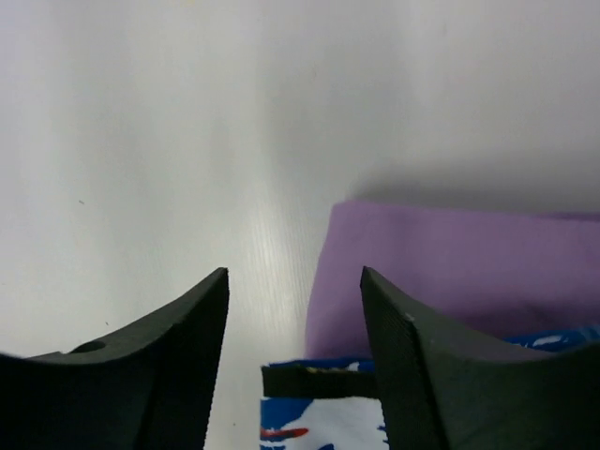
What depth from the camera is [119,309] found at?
0.396m

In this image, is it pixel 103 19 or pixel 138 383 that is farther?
pixel 103 19

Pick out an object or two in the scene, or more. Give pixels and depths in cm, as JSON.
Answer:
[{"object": "lilac garment", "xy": [450, 263], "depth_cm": 23.4}]

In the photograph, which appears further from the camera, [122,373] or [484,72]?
[484,72]

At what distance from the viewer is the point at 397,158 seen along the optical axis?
0.296 m

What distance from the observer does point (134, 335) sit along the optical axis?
83mm

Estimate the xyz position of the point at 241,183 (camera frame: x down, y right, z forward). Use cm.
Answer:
(-3.9, -5.2, 33.5)

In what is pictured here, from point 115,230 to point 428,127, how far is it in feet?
1.047

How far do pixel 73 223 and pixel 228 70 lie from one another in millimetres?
239

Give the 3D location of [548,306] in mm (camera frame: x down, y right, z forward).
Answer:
(45, 142, 205)

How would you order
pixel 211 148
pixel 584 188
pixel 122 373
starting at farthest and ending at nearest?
pixel 211 148 > pixel 584 188 > pixel 122 373

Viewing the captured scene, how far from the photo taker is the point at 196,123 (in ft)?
1.112

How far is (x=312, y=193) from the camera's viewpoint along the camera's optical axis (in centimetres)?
31.9

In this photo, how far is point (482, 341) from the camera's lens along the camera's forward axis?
7.6 cm

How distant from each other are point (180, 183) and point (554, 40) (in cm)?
32.3

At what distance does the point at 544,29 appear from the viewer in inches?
10.14

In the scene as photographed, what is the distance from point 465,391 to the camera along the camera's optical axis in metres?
0.057

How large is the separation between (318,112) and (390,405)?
250 mm
